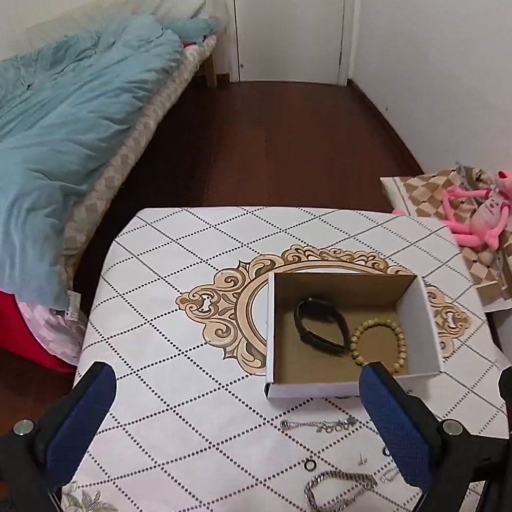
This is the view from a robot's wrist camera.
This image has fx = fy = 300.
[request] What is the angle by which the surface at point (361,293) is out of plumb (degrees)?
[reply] 4
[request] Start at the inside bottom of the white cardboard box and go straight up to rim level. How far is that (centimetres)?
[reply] 6.8
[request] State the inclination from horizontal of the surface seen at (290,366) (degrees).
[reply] 2
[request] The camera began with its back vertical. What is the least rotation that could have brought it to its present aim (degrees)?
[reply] 51
